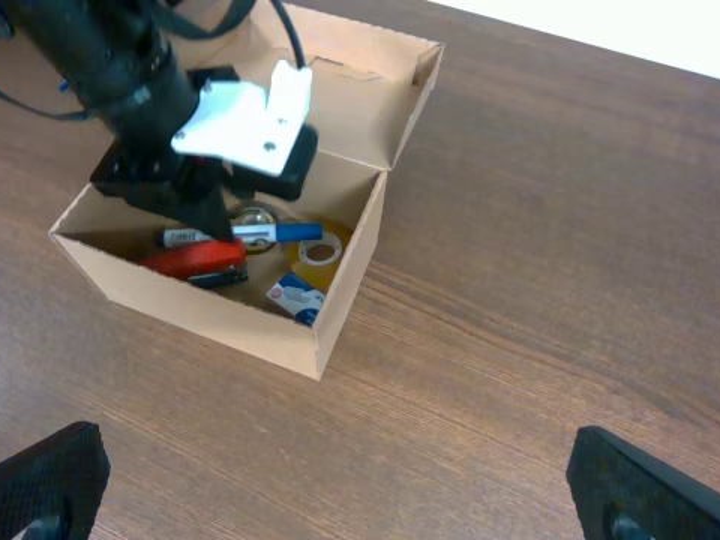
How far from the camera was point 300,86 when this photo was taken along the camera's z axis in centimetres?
28.2

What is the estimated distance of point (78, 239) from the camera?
0.335 metres

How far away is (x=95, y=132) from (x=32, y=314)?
202 mm

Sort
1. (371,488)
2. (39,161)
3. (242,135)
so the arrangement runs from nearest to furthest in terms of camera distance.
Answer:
(242,135) < (371,488) < (39,161)

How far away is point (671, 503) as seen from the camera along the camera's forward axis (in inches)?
2.72

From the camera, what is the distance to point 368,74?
436mm

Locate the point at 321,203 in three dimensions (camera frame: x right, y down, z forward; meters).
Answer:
(-0.032, -0.056, 0.408)

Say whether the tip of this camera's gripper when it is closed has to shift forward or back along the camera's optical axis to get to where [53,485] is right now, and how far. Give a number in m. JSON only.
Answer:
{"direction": "back", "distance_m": 0.019}

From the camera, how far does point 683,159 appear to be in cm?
50.6

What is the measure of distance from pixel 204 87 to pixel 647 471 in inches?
11.73

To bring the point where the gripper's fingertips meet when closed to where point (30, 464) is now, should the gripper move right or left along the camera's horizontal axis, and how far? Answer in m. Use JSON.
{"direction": "left", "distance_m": 0.046}

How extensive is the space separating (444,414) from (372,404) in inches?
2.13

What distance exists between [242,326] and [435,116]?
12.64 inches

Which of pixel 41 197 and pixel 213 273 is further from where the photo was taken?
pixel 41 197

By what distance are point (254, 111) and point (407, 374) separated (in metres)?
0.223

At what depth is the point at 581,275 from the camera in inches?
17.02

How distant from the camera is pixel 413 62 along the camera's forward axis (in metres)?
0.423

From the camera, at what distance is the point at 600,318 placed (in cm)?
41.2

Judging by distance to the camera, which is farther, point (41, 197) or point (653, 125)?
point (653, 125)

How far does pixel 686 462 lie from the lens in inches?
14.14

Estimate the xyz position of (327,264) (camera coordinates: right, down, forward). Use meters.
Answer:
(-0.027, -0.004, 0.404)

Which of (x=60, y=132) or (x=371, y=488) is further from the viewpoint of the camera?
(x=60, y=132)

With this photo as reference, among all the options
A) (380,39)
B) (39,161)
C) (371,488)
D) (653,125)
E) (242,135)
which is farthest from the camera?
(653,125)

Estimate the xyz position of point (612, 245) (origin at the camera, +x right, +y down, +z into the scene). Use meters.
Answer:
(0.228, -0.022, 0.449)

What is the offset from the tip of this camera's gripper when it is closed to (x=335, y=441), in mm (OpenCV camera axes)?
(-14, 90, 258)

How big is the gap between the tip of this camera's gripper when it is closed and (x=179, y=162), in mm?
233

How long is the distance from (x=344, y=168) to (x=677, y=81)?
447 mm
